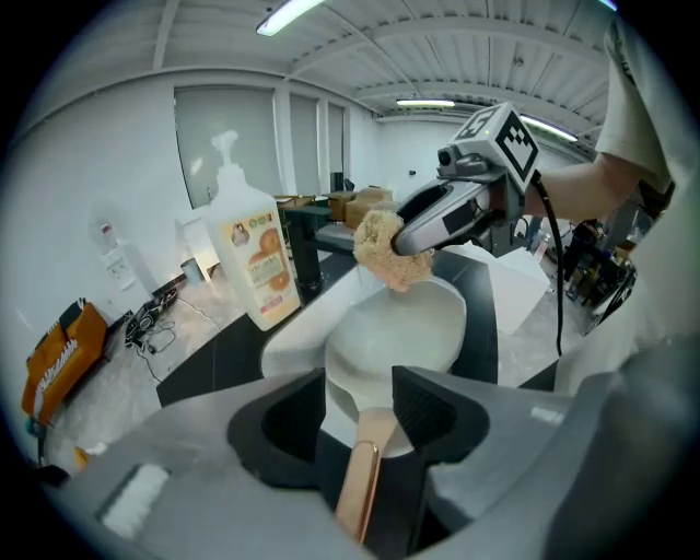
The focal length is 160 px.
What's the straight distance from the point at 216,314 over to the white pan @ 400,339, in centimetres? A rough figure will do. ~168 centimetres
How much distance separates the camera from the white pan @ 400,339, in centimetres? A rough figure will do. ~38 centimetres
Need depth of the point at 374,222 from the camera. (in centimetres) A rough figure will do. ~16 centimetres
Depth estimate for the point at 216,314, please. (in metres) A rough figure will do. ~1.28 metres
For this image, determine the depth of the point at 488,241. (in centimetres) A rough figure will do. ~15 centimetres
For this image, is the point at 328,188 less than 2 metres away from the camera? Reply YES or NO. NO
